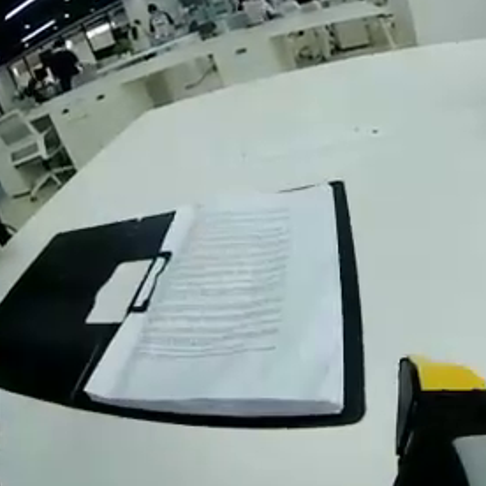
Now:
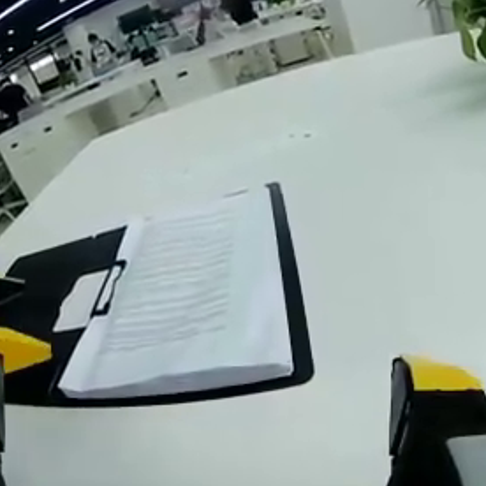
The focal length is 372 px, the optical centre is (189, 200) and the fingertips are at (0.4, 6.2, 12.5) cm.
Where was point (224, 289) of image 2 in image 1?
[277, 302]
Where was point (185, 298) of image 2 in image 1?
[233, 307]
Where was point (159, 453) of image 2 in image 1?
[187, 480]
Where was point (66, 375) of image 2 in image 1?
[93, 377]
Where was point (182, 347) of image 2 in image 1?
[225, 364]
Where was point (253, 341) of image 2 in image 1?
[305, 369]
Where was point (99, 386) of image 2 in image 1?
[129, 395]
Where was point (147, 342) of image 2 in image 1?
[186, 352]
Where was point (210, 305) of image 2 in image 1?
[260, 319]
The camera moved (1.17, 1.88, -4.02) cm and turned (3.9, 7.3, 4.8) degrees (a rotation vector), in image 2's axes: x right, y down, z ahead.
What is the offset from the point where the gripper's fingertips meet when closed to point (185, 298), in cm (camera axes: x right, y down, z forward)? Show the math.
Match in image 1: (233, 307)
Lens distortion: small
Corrected for the turn = (233, 307) rotated by (-3.9, -7.3, -4.8) degrees = (196, 332)
Disparity in y = 332 - 298 = 34 px
Pixels from centre = 332 - 200 = 132 px
Depth = (focal length · move down - pixels from centre · move ahead) / disparity = (372 · 1.88 - 132 · (-4.02)) / 34 = (699.36 - (-530.64)) / 34 = 1230 / 34 = 36.2 cm
Right of the camera ≈ -0.3 cm
Down from the camera ≈ 9.7 cm
Offset = (right, down, depth) - fingertips = (-0.3, 9.7, 36.2) - (0.4, 6.2, 12.5) = (-0.7, 3.5, 23.7) cm
Between the fingers? no
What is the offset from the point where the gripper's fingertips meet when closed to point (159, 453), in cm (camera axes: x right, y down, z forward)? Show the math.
Match in image 1: (187, 480)
Lens distortion: too large to triangulate
Depth ≈ 23.1 cm
Right of the camera ≈ -2.2 cm
Down from the camera ≈ 18.9 cm
Offset = (right, down, depth) - fingertips = (-2.2, 18.9, 23.1) - (0.4, 6.2, 12.5) = (-2.6, 12.7, 10.6) cm
Between the fingers? no
